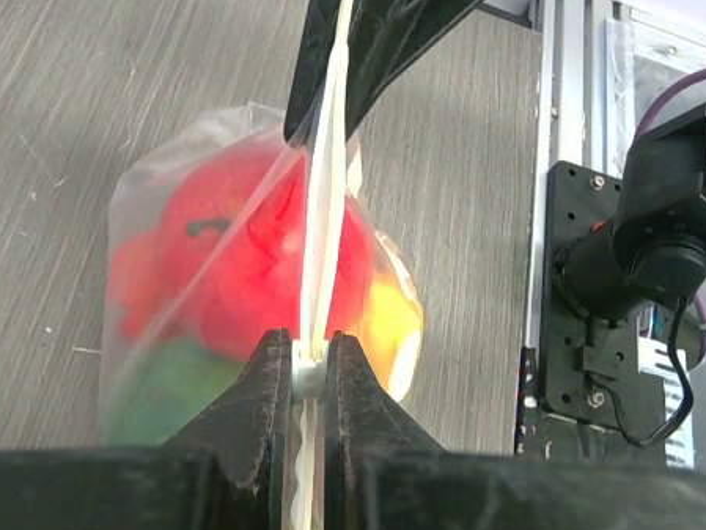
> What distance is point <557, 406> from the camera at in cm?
40.6
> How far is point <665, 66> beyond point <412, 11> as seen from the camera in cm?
43.8
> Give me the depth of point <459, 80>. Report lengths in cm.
50.8
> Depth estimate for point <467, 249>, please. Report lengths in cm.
44.4
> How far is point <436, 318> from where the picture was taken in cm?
41.5
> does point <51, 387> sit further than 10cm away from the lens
Yes
